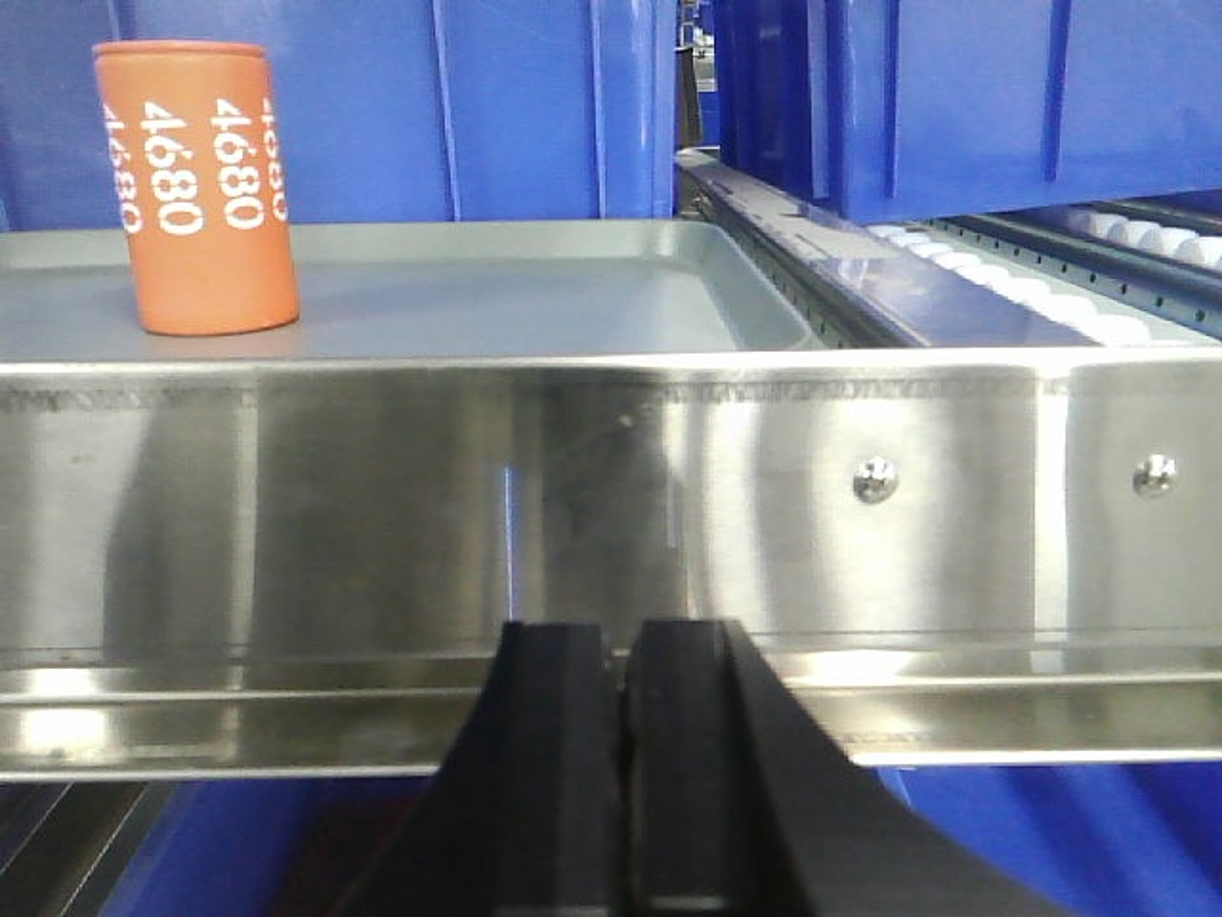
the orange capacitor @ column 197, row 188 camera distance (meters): 0.273
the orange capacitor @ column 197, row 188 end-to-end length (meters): 0.083
